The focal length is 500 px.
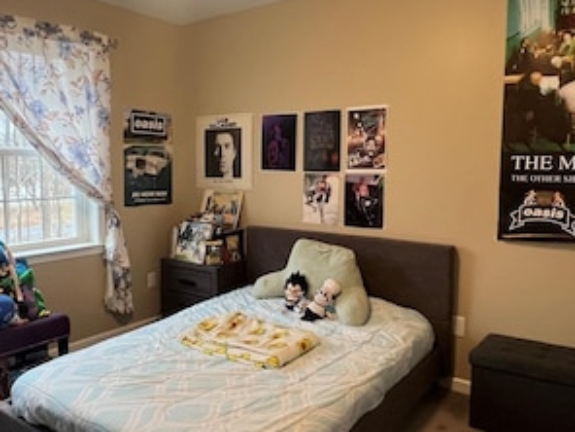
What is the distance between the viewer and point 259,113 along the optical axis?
3.67 metres

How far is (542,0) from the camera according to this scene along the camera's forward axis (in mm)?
2605

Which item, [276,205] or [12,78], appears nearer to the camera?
[12,78]

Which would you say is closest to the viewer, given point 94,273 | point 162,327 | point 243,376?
point 243,376

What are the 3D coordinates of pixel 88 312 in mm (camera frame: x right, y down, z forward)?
(-1424, 681, 3442)

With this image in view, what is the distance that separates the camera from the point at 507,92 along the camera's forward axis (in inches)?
107

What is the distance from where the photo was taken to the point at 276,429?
1.69m

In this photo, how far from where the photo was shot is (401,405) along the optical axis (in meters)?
2.42

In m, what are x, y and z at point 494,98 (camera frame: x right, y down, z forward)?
(1.10, -0.64, 2.77)

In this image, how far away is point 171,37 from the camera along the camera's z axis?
13.0 feet

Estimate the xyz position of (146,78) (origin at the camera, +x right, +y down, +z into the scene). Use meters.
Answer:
(-1.09, -1.05, 3.74)

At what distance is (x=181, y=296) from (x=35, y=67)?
187 cm

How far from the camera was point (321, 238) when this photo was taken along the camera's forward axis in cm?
338

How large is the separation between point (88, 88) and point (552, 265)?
2988 mm

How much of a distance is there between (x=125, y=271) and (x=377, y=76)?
2176mm

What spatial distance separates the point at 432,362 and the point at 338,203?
1.15 metres

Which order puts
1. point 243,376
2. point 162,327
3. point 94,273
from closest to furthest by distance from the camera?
point 243,376, point 162,327, point 94,273

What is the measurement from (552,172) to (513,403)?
1161 millimetres

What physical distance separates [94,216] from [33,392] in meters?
1.76

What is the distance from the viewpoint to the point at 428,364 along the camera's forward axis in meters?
2.75

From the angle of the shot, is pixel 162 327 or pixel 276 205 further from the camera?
pixel 276 205

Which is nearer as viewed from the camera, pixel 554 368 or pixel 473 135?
pixel 554 368

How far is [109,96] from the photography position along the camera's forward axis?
11.1 feet
